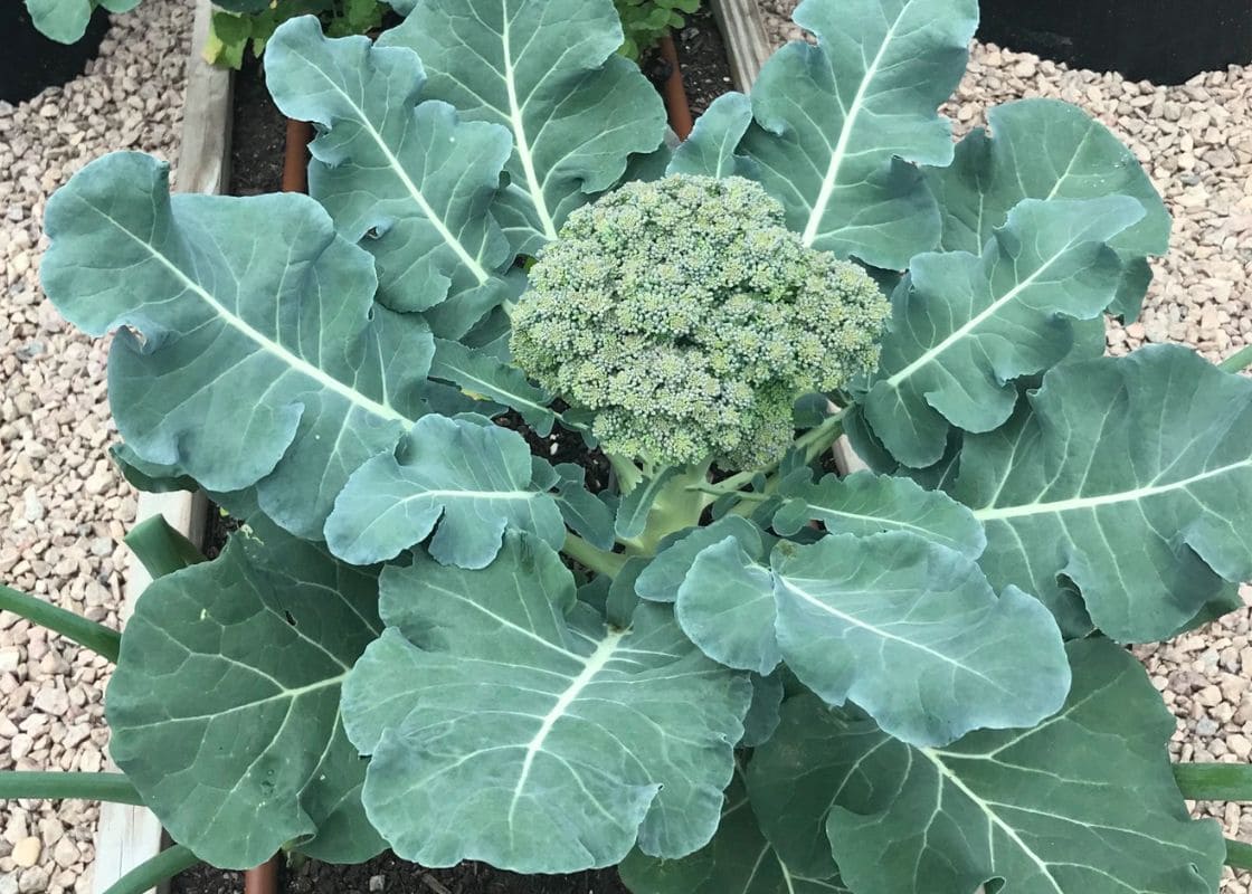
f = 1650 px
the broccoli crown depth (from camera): 74.7 centimetres
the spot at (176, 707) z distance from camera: 70.8 centimetres
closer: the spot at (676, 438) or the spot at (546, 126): the spot at (676, 438)
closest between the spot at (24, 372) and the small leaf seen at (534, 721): the small leaf seen at (534, 721)
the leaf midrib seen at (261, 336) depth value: 75.7 centimetres
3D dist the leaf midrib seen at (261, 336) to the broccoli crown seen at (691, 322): 19.7 centimetres
